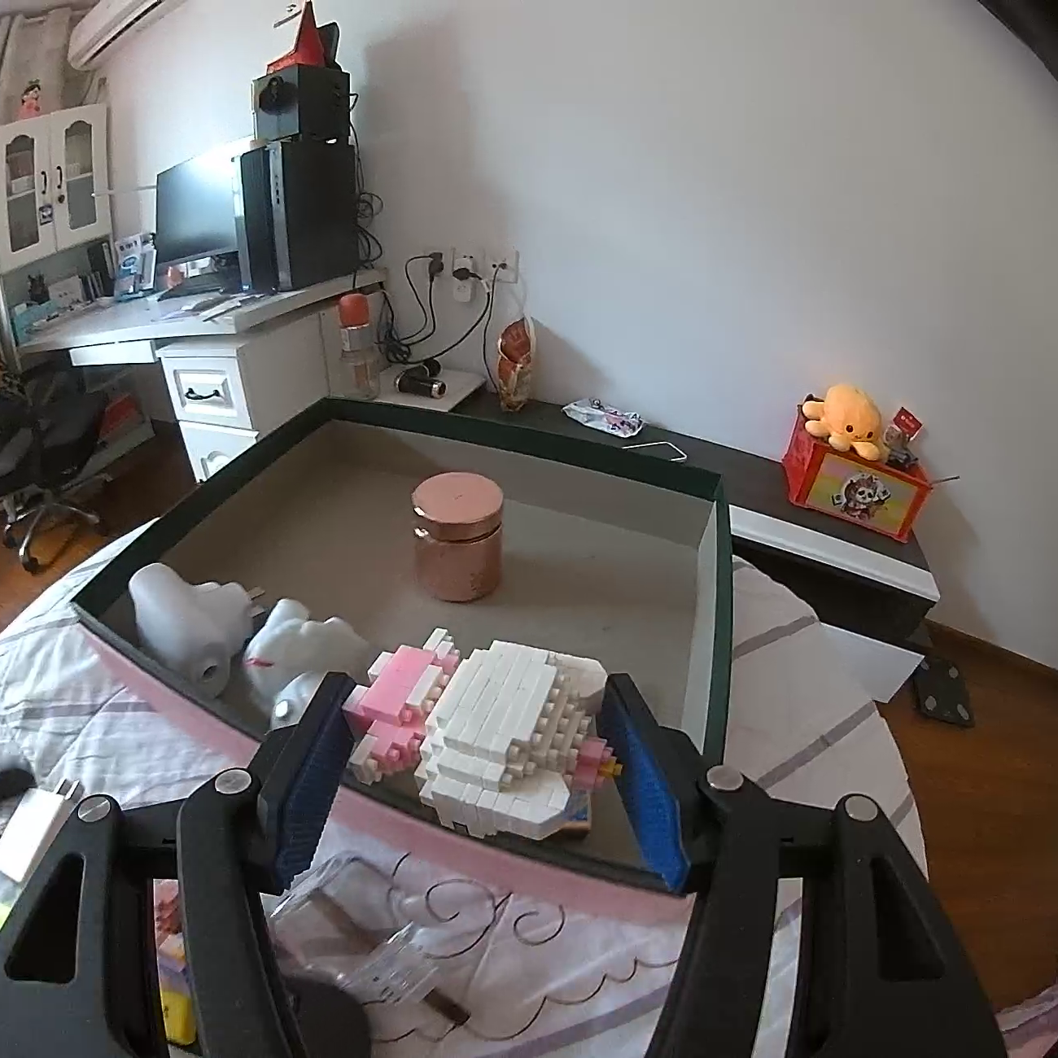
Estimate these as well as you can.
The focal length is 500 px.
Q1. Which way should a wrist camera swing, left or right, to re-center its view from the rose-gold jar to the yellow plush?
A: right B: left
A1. A

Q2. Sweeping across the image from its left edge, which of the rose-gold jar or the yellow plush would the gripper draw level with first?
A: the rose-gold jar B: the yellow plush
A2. A

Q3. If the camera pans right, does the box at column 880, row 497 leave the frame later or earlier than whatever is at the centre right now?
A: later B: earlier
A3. A

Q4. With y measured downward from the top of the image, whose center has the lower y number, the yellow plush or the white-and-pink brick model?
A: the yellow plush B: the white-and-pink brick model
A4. A

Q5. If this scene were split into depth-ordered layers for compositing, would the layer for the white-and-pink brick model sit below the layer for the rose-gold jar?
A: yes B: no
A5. B

